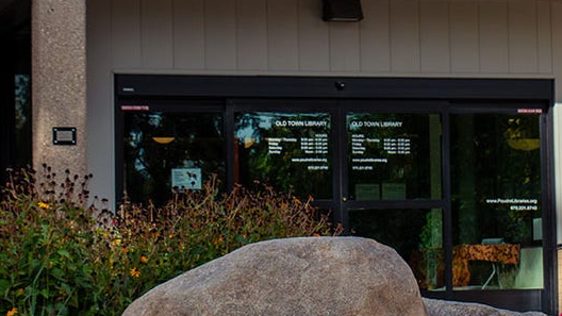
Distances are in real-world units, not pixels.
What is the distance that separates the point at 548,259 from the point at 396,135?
2147 mm

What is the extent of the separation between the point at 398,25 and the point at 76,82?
4020 mm

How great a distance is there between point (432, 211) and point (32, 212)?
6.86m

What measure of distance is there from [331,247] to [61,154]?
5065 mm

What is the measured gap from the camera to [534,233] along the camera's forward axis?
15.9 metres

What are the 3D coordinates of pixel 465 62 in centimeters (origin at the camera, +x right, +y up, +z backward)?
(196, 102, -1562)

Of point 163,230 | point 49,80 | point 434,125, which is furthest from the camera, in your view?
point 434,125

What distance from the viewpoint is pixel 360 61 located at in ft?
50.3

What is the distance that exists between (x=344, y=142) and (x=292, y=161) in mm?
588

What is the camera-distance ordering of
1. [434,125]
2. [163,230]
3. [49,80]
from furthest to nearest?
1. [434,125]
2. [49,80]
3. [163,230]

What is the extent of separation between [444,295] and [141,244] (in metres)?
6.37

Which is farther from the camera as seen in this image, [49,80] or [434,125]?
[434,125]

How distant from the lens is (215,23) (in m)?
15.0

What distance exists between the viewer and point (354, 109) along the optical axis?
15.4m

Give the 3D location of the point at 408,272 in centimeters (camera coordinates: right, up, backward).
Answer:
(70, -64, -817)

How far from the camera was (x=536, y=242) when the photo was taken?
1587cm

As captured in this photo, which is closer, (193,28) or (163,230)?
(163,230)

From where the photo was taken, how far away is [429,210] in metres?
15.6

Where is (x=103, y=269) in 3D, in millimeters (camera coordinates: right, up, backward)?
(-1089, -687, -9280)

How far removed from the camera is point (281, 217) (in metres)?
10.7

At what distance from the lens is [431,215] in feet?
51.1

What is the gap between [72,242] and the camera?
30.5 feet

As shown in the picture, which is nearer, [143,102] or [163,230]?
[163,230]
